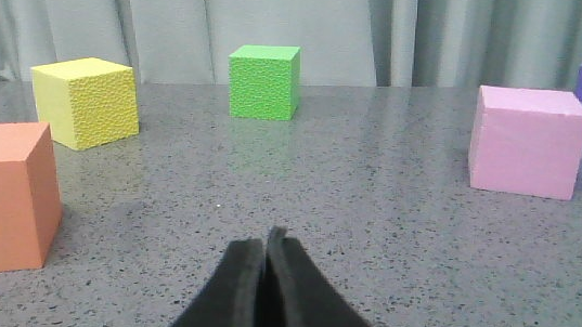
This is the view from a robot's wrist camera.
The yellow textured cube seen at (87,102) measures 0.085 m across.
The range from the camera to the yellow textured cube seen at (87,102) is 0.430 m.
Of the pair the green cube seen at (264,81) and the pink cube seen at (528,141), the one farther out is the green cube.
